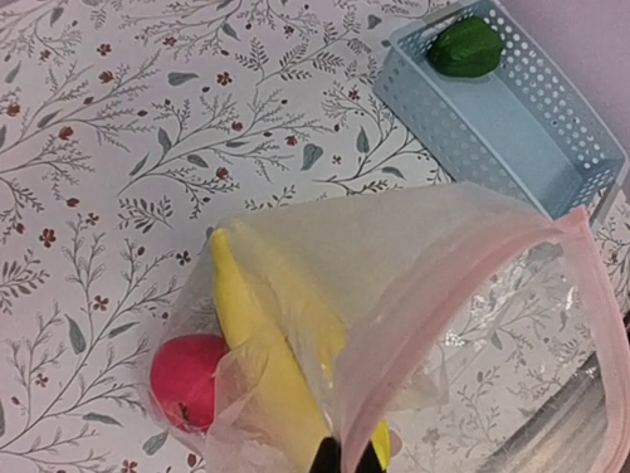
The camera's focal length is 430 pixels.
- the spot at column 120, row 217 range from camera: 35.7 centimeters.
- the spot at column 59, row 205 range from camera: 34.5 centimeters.
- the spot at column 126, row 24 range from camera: 41.5 centimeters.
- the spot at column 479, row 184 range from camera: 42.2 centimeters.
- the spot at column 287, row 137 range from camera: 42.1 centimeters.
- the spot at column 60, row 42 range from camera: 39.0 centimeters.
